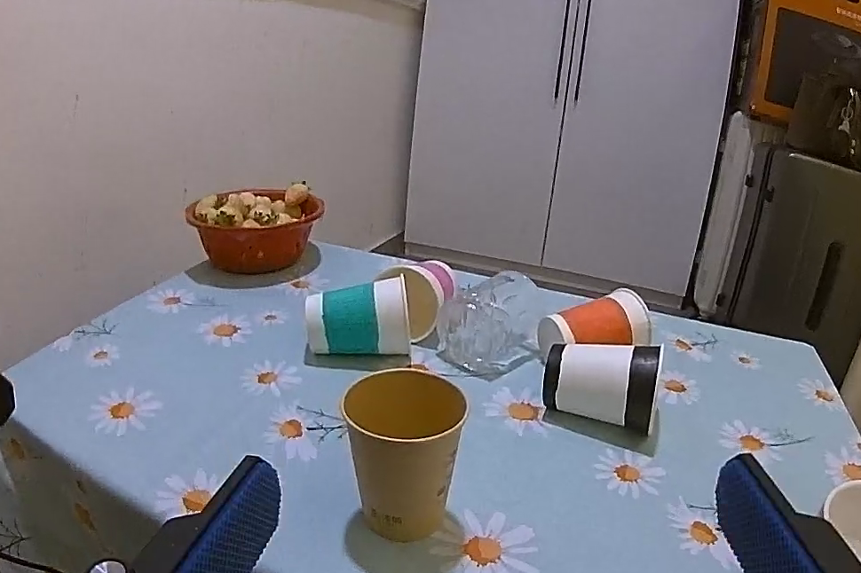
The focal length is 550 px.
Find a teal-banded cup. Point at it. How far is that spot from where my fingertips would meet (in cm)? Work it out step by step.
Where the fingertips would meet: pixel (498, 462), depth ≈ 12.9 cm
Teal-banded cup: pixel (365, 317), depth ≈ 46.4 cm
Forward = object depth - fingertip depth = 46.4 - 12.9 = 33.5 cm
Right of the fingertips ≈ -11.3 cm
Down from the fingertips ≈ -3.1 cm
Straight-line distance = √(forward² + right² + down²) = √(33.5² + (-11.3)² + (-3.1)²) = 35.5 cm
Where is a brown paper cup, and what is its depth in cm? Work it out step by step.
Position in the image: (404, 418)
Opposite edges: (396, 369), (430, 533)
Span in the image = √((430 - 396)² + (533 - 369)²) = 167 px
True span ≈ 10.1 cm
Distance = focal length × true span / span in the image = 550 × 10.1 / 167 = 33.3 cm
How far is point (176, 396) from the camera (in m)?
0.396
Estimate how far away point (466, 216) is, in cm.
188.3
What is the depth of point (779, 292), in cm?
120.4
